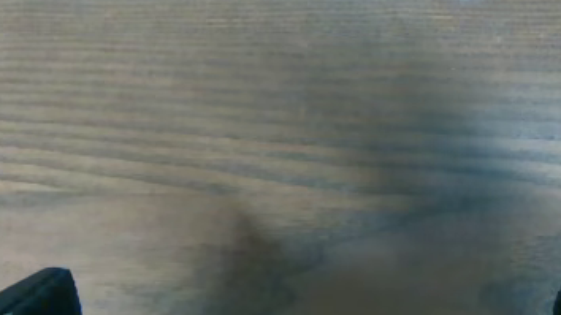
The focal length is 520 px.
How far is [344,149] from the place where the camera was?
0.19 m

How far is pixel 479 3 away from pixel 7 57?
0.698 feet

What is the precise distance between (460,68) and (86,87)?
0.515 feet

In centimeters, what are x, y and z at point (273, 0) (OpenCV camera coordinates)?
(-0.3, -7.0, 22.6)

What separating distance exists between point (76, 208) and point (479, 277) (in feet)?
0.49

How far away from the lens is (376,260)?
174 millimetres

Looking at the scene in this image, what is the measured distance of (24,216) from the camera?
207 millimetres

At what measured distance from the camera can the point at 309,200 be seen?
187mm

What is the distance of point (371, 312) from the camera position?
168 millimetres

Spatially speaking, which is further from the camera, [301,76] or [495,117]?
[301,76]

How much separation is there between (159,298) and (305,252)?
0.05 m

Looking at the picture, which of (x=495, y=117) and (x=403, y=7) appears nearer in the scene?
(x=495, y=117)

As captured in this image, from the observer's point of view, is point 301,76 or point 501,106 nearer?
point 501,106

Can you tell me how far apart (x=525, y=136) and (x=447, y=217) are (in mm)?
42

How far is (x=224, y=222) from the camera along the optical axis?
0.623 feet

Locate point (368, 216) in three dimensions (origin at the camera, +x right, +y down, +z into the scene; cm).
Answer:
(3.1, 2.0, 18.0)

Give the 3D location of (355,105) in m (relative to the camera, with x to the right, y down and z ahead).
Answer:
(0.029, -0.020, 0.198)

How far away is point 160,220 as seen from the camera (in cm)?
19.5

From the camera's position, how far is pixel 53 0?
9.88 inches

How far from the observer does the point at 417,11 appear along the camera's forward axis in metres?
0.21

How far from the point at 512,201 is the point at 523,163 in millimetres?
15
